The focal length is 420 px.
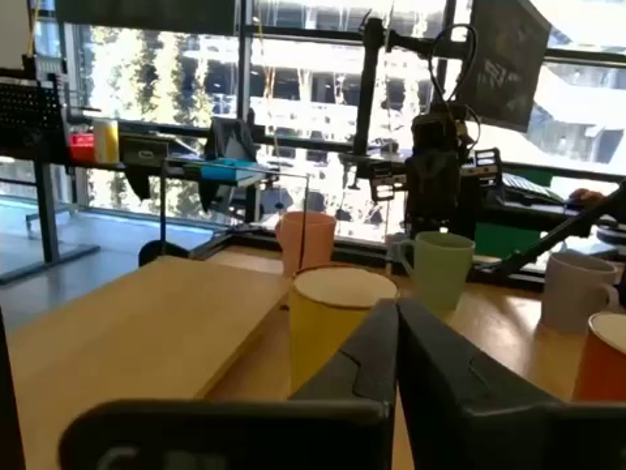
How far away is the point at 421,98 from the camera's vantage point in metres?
2.96

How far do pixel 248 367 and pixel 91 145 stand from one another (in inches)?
86.49

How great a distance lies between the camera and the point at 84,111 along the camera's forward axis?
3445 mm

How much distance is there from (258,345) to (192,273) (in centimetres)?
14.2

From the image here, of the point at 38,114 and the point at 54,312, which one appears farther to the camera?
the point at 38,114

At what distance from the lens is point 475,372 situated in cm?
6.4

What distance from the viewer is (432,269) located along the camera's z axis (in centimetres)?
59.4

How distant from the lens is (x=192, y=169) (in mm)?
2156

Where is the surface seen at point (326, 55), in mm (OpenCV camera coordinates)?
(108, -1327, 3132)

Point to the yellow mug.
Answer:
[333, 320]

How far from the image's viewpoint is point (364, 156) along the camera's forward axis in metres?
1.33

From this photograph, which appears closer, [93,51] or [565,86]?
[565,86]

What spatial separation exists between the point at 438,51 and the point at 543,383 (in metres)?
0.99

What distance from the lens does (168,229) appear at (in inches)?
143.83

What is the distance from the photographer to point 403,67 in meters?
2.94

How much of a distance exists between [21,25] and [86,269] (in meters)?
1.84

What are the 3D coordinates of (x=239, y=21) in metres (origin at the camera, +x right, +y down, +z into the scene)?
(-0.537, -1.581, 3.191)

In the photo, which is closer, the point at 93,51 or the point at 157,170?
the point at 157,170
